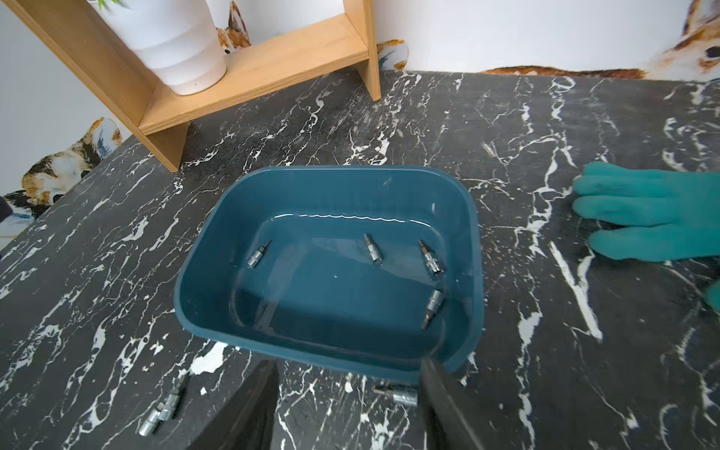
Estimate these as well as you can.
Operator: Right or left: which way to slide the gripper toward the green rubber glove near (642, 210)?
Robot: Right
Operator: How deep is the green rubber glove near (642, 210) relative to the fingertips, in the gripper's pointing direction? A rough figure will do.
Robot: 14 cm
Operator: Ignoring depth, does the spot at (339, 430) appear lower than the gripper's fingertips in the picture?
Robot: Yes
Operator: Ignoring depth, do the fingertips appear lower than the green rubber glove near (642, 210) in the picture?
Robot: Yes
